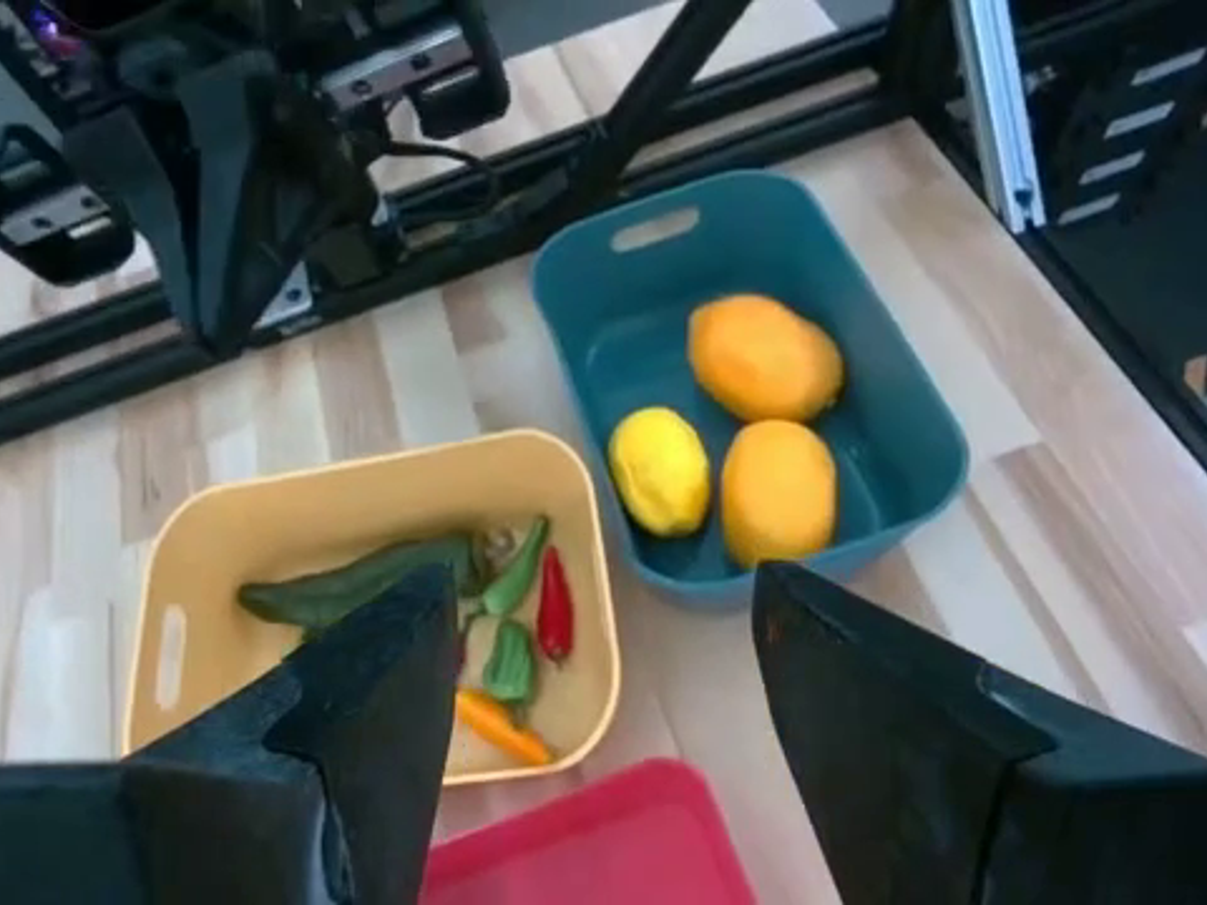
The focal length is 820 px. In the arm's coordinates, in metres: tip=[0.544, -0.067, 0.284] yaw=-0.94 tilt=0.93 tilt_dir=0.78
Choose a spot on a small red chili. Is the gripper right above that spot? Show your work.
Small red chili: pixel (554, 624)
Spot straight below the gripper: (687, 854)
Error right in the picture ≈ -0.052 m
Error up in the picture ≈ 0.100 m
Picture right, in the arm's axes = (cos(yaw), sin(yaw)) = (cos(-0.94), sin(-0.94)) = (0.590, -0.808)
Picture up, in the arm's axes = (-sin(yaw), cos(yaw)) = (0.808, 0.590)
Move = error right * picture right + error up * picture up = -0.052 * (0.590, -0.808) + 0.100 * (0.808, 0.590) = (0.050, 0.101) m
Target = tip + move = (0.544, -0.067) + (0.050, 0.101) = (0.594, 0.034) m
Distance to move = sqrt(0.050^2 + 0.101^2) = 0.113 m
Lined up (within 0.02 m)? 0.113 >= 0.02, so no
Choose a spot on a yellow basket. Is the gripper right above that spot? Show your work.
Yellow basket: pixel (267, 529)
Spot straight below the gripper: (687, 854)
Error right in the picture ≈ -0.187 m
Error up in the picture ≈ 0.144 m
Picture right, in the arm's axes = (cos(yaw), sin(yaw)) = (cos(-0.94), sin(-0.94)) = (0.590, -0.808)
Picture up, in the arm's axes = (-sin(yaw), cos(yaw)) = (0.808, 0.590)
Move = error right * picture right + error up * picture up = -0.187 * (0.590, -0.808) + 0.144 * (0.808, 0.590) = (0.006, 0.236) m
Target = tip + move = (0.544, -0.067) + (0.006, 0.236) = (0.550, 0.169) m
Distance to move = sqrt(0.006^2 + 0.236^2) = 0.236 m
Lined up (within 0.02 m)? 0.236 >= 0.02, so no
